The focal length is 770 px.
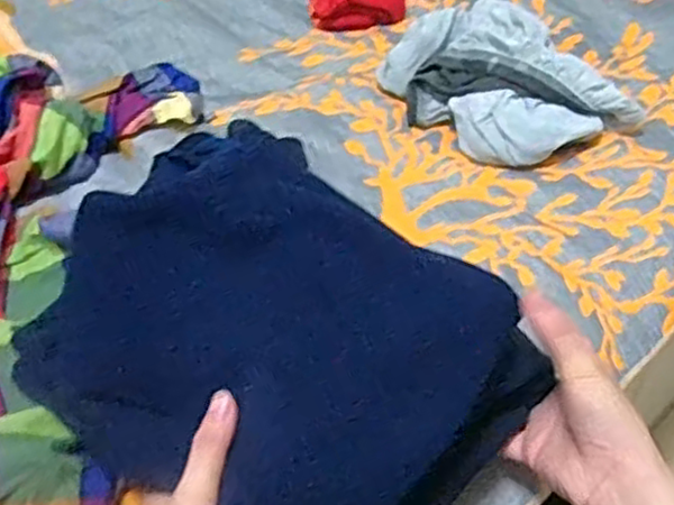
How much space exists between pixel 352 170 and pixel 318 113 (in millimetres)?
90

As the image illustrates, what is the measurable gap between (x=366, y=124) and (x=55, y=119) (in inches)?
11.44

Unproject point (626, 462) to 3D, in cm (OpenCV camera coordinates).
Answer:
(16.6, 12.0, 42.1)

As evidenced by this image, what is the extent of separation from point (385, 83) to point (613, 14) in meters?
0.28

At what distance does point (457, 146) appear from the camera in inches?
28.99

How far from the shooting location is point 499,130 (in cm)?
70.8

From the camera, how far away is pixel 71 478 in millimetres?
492

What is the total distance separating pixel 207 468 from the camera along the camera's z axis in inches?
16.36

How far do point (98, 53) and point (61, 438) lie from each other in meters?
0.54

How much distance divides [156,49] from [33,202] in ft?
0.84

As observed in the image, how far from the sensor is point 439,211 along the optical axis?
2.264ft

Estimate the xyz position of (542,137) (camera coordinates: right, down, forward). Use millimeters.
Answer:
(188, -103, 689)

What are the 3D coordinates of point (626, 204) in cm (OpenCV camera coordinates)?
(25.8, -4.2, 66.6)

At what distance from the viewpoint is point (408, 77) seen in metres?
0.79

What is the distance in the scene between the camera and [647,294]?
2.017 feet

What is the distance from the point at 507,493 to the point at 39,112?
525 mm

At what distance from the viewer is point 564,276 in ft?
2.05

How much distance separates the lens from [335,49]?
865mm
